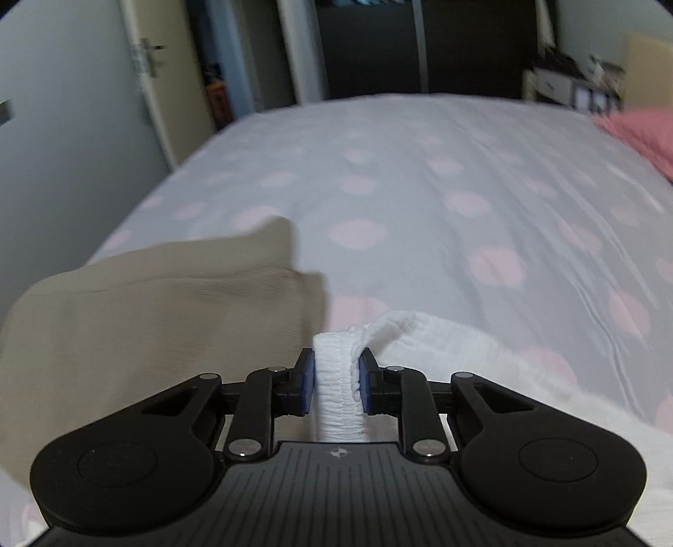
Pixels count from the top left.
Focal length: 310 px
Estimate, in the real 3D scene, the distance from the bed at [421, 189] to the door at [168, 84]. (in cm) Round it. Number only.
176
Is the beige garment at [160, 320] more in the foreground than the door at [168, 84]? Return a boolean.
True
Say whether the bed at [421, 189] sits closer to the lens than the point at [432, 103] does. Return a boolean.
True
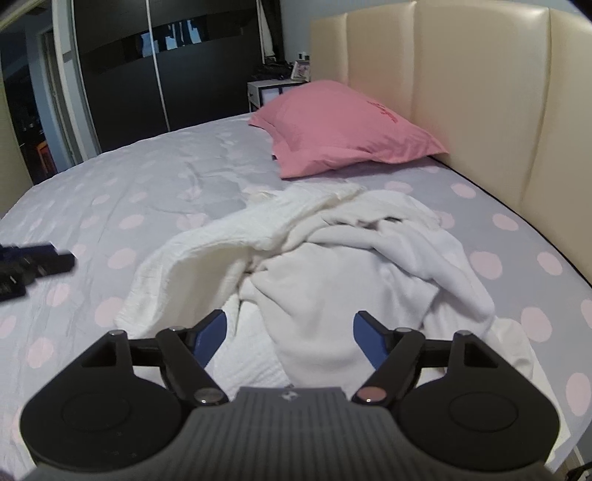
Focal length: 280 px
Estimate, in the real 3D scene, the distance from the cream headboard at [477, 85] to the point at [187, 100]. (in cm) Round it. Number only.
212
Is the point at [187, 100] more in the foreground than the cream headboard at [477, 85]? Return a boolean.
False
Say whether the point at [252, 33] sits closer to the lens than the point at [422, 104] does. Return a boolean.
False
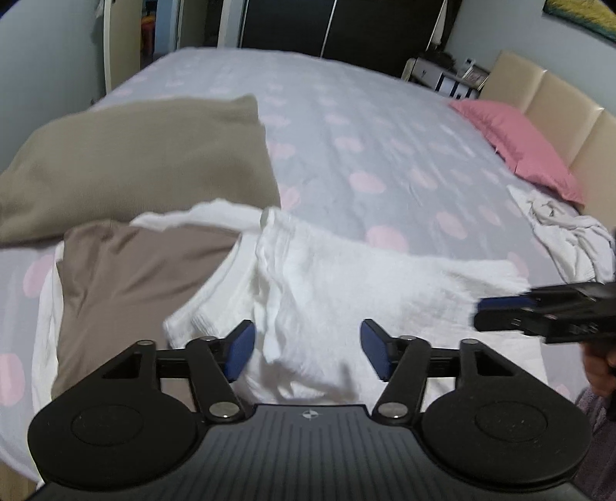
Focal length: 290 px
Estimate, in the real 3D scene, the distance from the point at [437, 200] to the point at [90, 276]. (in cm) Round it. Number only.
60
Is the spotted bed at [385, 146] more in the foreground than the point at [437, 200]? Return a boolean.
False
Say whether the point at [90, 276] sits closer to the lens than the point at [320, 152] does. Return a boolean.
True
